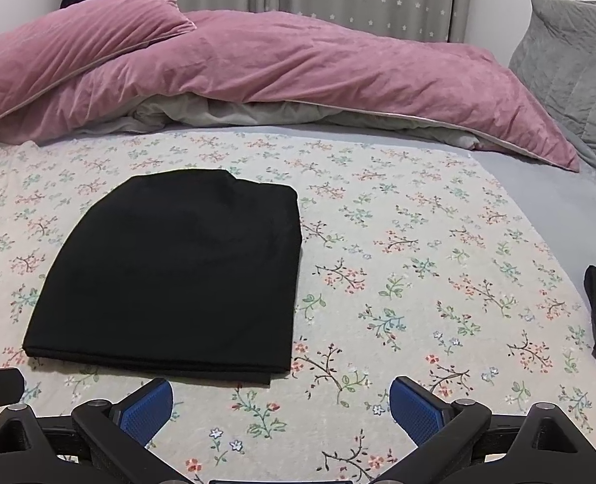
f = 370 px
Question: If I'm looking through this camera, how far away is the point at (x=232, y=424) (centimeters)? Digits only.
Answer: 22.7

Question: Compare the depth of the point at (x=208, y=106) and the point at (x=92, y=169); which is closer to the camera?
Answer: point at (x=92, y=169)

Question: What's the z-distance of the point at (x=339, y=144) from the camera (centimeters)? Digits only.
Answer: 70.3

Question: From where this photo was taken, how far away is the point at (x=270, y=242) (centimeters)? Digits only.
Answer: 37.2

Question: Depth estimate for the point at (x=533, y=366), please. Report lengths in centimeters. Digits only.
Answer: 28.1

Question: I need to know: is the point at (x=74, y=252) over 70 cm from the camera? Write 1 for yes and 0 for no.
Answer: 0

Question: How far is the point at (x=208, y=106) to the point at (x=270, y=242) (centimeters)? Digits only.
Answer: 48.3

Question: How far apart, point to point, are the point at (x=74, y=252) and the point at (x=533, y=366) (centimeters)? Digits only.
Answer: 45.6

